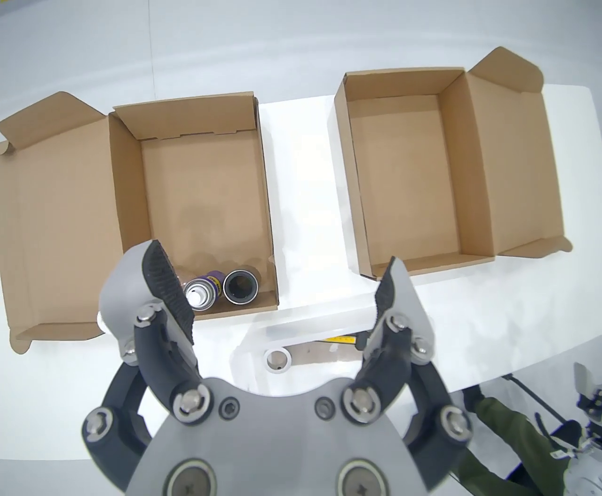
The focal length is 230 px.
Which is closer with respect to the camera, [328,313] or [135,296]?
[135,296]

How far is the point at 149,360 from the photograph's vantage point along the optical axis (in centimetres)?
7.1

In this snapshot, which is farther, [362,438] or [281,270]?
[281,270]

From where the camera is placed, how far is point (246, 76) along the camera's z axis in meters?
1.037

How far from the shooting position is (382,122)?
397 millimetres

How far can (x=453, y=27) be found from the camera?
1087 millimetres

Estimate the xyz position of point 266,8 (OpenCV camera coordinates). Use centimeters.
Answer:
(-8.8, -118.6, 101.9)

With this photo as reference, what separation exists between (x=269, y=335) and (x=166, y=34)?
143.9 cm

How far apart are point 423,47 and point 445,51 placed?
0.433ft

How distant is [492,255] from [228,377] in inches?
19.67

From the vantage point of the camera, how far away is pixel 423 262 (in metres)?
0.379

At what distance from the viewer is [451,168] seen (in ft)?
1.327

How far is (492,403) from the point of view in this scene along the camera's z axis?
1036mm

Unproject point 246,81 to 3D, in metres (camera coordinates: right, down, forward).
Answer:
(-0.182, -0.804, 1.038)

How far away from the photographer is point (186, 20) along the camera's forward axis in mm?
1001

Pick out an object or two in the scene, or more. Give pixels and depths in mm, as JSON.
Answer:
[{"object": "black cylinder", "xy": [241, 287], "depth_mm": 340}, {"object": "purple spray can", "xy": [203, 290], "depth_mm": 288}]

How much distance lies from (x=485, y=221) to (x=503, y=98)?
247 mm

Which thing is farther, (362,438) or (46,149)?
(46,149)
